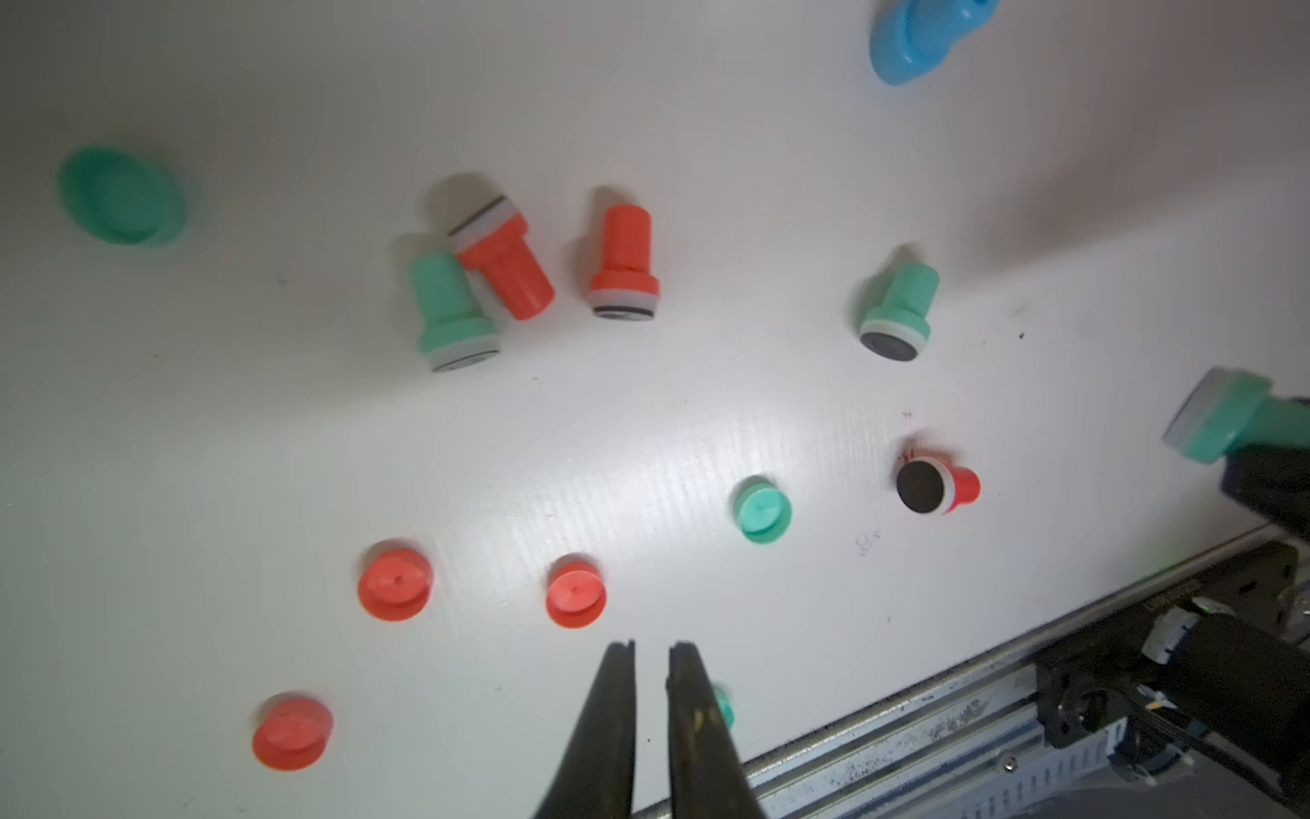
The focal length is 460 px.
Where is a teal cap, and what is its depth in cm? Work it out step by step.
Position in the image: (761, 507)
Endpoints: (741, 531), (780, 492)
Size in pixels = √((780 - 741)² + (531 - 492)²) = 55 px
Actual size ≈ 2.5 cm
Depth = focal length × actual size / size in pixels = 460 × 2.5 / 55 = 20.9 cm
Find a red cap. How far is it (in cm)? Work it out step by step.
Position in the image: (398, 578)
Endpoints: (377, 618), (416, 552)
Size in pixels = √((416 - 377)² + (618 - 552)²) = 77 px
Actual size ≈ 3.0 cm
Depth = focal length × actual size / size in pixels = 460 × 3.0 / 77 = 17.9 cm
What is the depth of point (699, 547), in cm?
21.5
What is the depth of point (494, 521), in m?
0.192
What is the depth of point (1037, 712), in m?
0.293
